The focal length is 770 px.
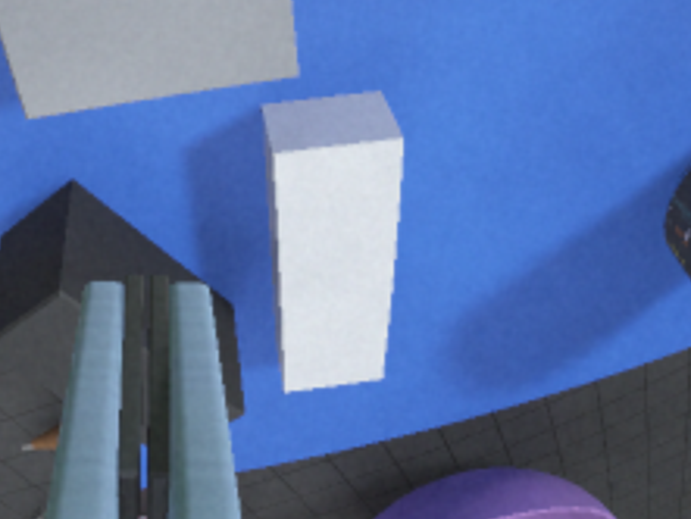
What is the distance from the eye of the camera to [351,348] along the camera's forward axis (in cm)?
28.6

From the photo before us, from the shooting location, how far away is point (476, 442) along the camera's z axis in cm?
40.9

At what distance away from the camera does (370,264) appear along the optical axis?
25.7cm

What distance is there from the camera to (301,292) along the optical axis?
26.0cm

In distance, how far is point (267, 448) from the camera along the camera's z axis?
373 mm

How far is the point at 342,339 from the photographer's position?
28.1 centimetres

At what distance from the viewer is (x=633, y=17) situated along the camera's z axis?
245mm
